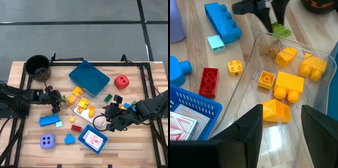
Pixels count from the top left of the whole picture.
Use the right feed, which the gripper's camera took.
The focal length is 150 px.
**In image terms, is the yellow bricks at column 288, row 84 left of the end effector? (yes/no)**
No.

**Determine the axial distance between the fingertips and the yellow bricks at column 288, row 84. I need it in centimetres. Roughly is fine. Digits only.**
23

